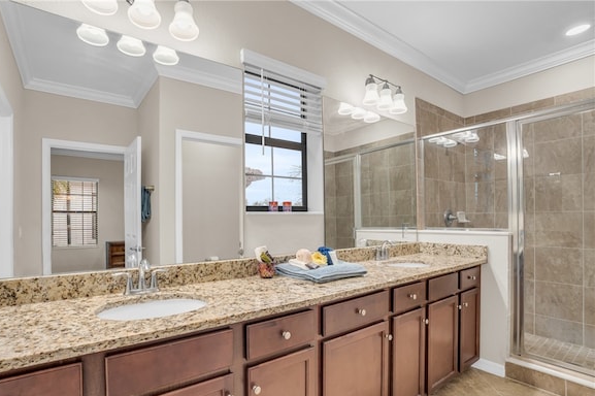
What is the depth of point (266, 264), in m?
1.754
